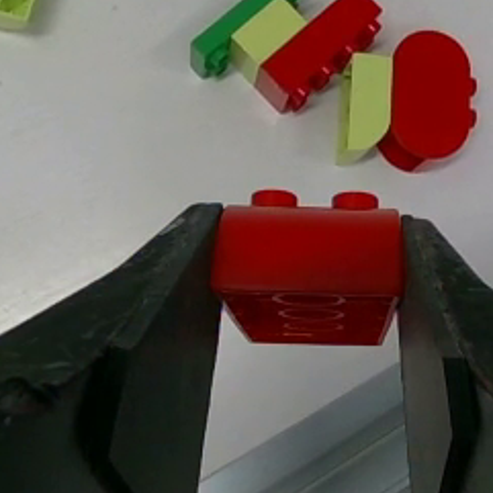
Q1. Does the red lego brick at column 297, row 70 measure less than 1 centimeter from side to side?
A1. no

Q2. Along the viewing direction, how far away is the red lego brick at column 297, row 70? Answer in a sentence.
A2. The photo places the red lego brick at column 297, row 70 at a depth of 36.6 centimeters.

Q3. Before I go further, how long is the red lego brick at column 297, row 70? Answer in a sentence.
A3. The real-world length of the red lego brick at column 297, row 70 comes to approximately 6.9 centimeters.

